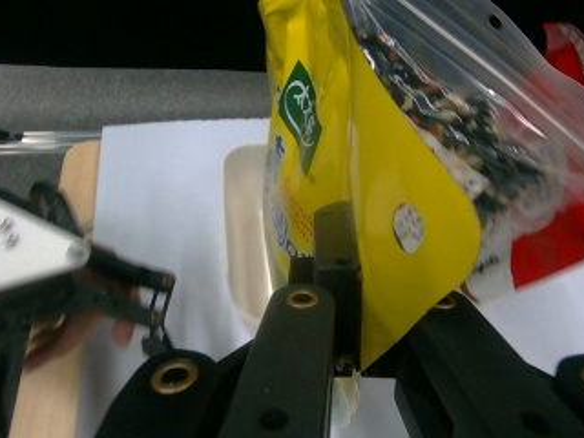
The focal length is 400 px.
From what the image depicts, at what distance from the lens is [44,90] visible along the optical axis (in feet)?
4.684

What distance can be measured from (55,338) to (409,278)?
0.768ft

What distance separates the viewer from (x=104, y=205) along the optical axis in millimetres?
395

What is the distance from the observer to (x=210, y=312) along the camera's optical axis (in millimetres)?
339

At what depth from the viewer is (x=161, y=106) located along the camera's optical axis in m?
1.427

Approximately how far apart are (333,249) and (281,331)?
0.96 inches

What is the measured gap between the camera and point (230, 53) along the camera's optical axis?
130.2cm

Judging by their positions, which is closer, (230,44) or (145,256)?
(145,256)

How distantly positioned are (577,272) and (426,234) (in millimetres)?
432

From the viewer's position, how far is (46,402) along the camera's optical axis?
30.9 centimetres

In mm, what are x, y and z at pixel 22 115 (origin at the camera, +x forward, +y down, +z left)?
(1348, -344, 895)

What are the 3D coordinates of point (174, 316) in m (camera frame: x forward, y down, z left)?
(0.335, 0.082, 0.098)

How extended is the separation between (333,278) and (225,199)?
242 mm

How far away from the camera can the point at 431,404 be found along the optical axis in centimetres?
6.6

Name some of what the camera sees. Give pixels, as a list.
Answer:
- red packet (575, 223)

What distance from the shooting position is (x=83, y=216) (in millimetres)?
403

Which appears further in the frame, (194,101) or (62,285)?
(194,101)

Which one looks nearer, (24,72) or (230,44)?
(230,44)
